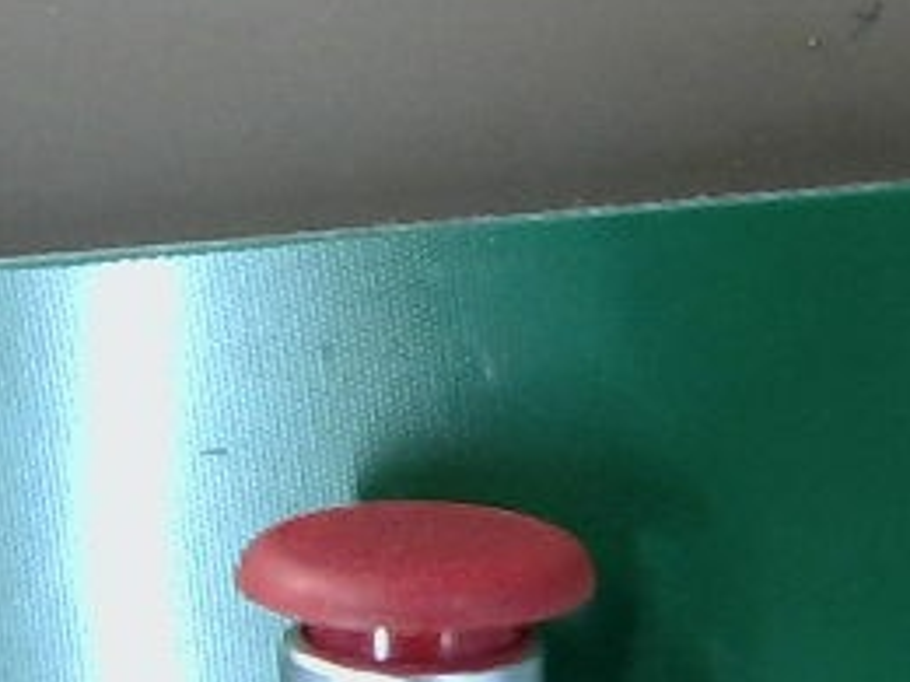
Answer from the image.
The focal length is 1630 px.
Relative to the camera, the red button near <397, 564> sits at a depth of 7.1 inches.
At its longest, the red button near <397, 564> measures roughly 1.6 inches.
